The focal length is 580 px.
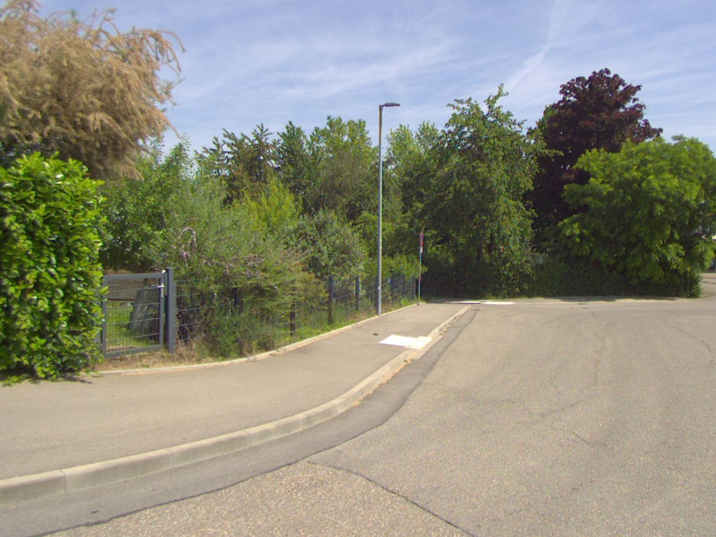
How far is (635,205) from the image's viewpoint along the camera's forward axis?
3180cm

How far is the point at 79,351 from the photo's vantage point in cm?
679

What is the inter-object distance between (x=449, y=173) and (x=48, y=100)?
29.3m

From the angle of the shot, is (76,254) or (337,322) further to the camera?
(337,322)

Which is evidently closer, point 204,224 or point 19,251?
point 19,251

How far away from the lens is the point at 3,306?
6040mm

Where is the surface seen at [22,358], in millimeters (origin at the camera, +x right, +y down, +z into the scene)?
(-3571, 917, 6114)

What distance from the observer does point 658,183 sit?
3089cm

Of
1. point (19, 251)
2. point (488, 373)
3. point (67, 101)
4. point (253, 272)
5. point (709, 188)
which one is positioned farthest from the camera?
point (709, 188)

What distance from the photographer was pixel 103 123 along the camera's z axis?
6868mm

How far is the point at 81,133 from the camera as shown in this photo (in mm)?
6684

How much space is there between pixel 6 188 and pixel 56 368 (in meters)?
1.94

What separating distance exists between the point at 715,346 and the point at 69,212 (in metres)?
11.7

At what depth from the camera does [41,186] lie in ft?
20.0

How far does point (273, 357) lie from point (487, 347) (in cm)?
459

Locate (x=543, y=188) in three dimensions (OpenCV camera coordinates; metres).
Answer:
(13.27, -5.53, 41.62)

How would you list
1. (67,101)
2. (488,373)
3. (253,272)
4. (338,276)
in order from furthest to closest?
(338,276) → (253,272) → (488,373) → (67,101)

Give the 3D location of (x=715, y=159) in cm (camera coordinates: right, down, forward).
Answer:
(1997, -584, 3255)

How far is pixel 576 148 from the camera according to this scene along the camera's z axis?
3891 cm

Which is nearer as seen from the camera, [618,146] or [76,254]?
[76,254]

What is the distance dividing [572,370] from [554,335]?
15.7ft

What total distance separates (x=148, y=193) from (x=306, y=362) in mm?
7054

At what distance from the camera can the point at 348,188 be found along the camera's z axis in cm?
4899
